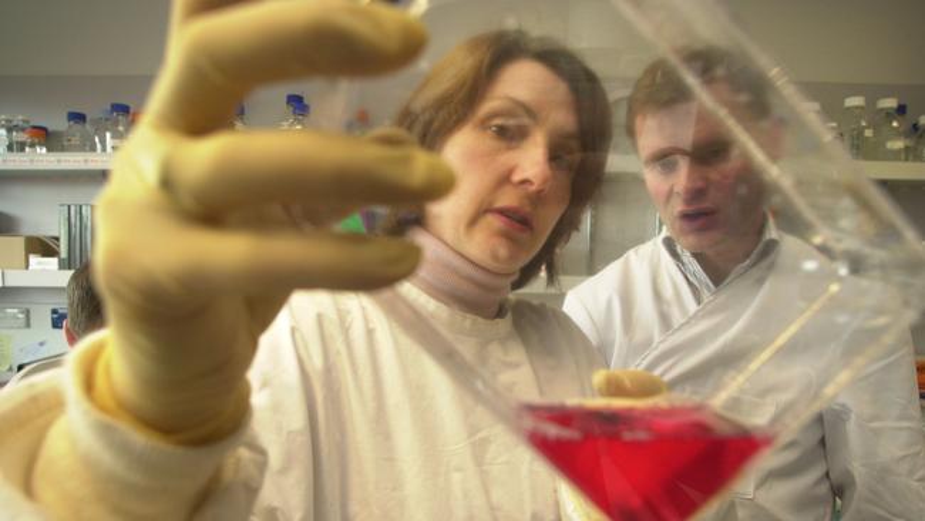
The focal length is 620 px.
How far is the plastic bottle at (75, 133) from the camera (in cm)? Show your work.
Edge pixels: (77, 111), (77, 152)
True size ≈ 12.7 cm
Size in pixels = 152 - 111 = 41 px
Depth = focal length × true size / size in pixels = 620 × 12.7 / 41 = 192.0 cm
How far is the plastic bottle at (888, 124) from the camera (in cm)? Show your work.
Edge pixels: (888, 96), (891, 160)
True size ≈ 17.4 cm
Size in pixels = √((891 - 888)² + (160 - 96)²) = 64 px
Depth = focal length × true size / size in pixels = 620 × 17.4 / 64 = 168.6 cm
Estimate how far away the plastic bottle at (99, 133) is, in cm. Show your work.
Edge pixels: (103, 108), (103, 152)
True size ≈ 13.7 cm
Size in pixels = 152 - 108 = 44 px
Depth = focal length × true size / size in pixels = 620 × 13.7 / 44 = 193.0 cm
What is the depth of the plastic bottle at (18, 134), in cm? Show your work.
Edge pixels: (20, 115), (15, 152)
True size ≈ 11.2 cm
Size in pixels = √((20 - 15)² + (152 - 115)²) = 37 px
Depth = focal length × true size / size in pixels = 620 × 11.2 / 37 = 187.7 cm
